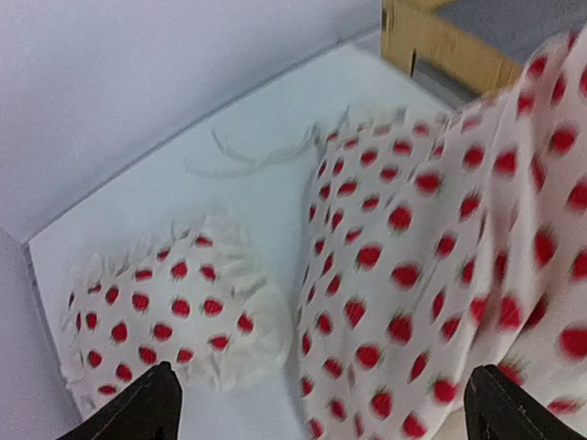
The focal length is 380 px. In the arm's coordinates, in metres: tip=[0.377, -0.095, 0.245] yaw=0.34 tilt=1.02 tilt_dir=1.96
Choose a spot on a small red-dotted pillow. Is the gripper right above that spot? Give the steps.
Small red-dotted pillow: pixel (169, 315)
Spot straight below the gripper: (350, 408)
Offset right in the image ≈ -0.152 m
Offset up in the image ≈ 0.072 m
Image right, in the arm's axes = (cos(yaw), sin(yaw)) = (cos(0.34), sin(0.34)) = (0.943, 0.333)
Image up, in the arm's axes = (-sin(yaw), cos(yaw)) = (-0.333, 0.943)
Move = offset right * image right + offset up * image up = -0.152 * (0.943, 0.333) + 0.072 * (-0.333, 0.943) = (-0.167, 0.017) m
Target = tip + move = (0.377, -0.095) + (-0.167, 0.017) = (0.210, -0.078) m
Length of the move = sqrt((-0.167)^2 + 0.017^2) = 0.168 m
Lined up (within 0.02 m)? 0.168 >= 0.02, so no
